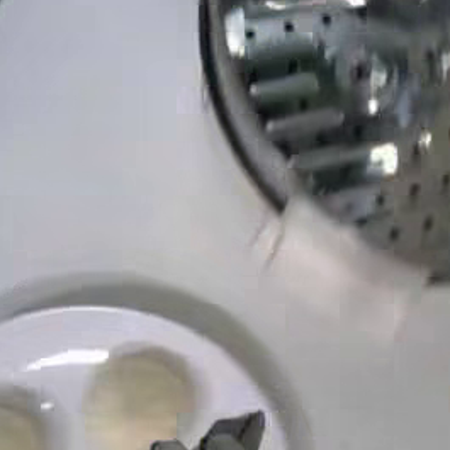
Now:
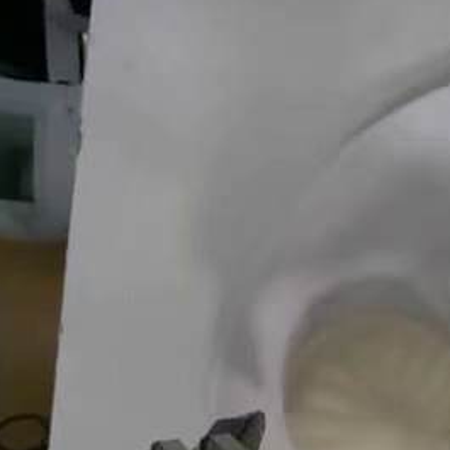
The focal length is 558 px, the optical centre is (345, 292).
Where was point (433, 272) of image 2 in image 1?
[86, 395]
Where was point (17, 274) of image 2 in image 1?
out of view
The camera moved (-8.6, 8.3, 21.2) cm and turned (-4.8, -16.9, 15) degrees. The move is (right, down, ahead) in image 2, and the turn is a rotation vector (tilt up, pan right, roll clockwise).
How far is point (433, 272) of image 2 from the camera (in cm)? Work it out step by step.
Match in image 1: (86, 395)
Lens distortion: small
Without the rotation = (86, 395) rotated by (4.8, 16.9, -15) degrees = (293, 379)
Disparity in x = 293 - 433 = -140 px
Pixels from centre = 293 - 345 = -52 px
Depth = (focal length × move right - pixels from centre × move ahead) / disparity = (558 × (-8.6) - (-52) × 21.2) / (-140) = (-4798.8 - (-1102.4)) / (-140) = -3696.4 / (-140) = 26.4 cm
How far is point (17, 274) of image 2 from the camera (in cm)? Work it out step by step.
Match in image 1: out of view, so can't triangulate
Estimated depth ≈ 88.9 cm
